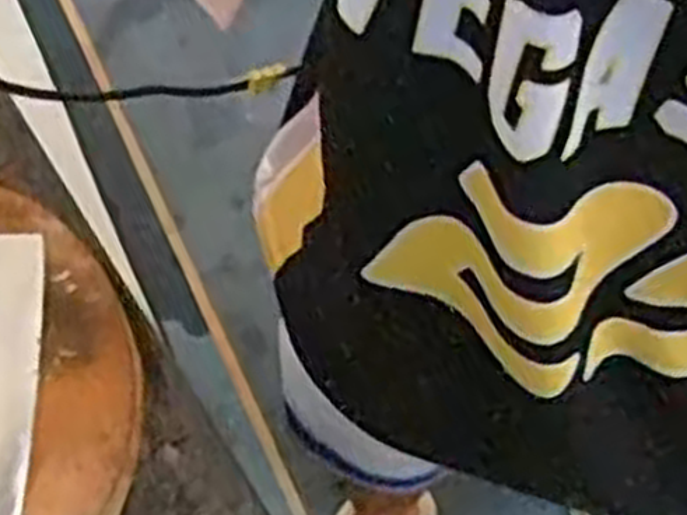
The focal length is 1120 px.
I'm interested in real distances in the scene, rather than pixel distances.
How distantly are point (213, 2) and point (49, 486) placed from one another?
0.404 meters

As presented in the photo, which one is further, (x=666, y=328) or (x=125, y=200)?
(x=125, y=200)

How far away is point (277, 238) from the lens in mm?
737

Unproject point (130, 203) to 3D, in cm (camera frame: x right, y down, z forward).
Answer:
(-32.3, -8.2, 168.8)

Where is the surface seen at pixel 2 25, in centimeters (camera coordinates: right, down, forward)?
(-61.6, -41.8, 199.8)

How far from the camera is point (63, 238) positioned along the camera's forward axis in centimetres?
78.8

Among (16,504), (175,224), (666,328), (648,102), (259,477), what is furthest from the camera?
(175,224)

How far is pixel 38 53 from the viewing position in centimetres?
199.4

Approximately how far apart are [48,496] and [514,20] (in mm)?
530

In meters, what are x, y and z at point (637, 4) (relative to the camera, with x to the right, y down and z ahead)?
(0.075, -0.065, 0.291)

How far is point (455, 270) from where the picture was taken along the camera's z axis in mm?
453

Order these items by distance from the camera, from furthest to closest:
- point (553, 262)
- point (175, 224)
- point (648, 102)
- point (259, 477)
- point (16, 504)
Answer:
1. point (175, 224)
2. point (259, 477)
3. point (16, 504)
4. point (553, 262)
5. point (648, 102)

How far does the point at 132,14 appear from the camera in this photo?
2088mm

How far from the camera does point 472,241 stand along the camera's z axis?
433 mm

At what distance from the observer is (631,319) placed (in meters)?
0.461

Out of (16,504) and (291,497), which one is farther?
(291,497)

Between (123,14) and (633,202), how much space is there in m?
1.826

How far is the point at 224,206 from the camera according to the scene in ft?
5.653

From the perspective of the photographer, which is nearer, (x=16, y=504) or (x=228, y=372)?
(x=16, y=504)

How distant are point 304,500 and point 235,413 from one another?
0.159 metres

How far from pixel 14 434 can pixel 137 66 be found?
1.468 metres

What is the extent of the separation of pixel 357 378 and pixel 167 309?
0.955 meters

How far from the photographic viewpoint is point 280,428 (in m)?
1.581
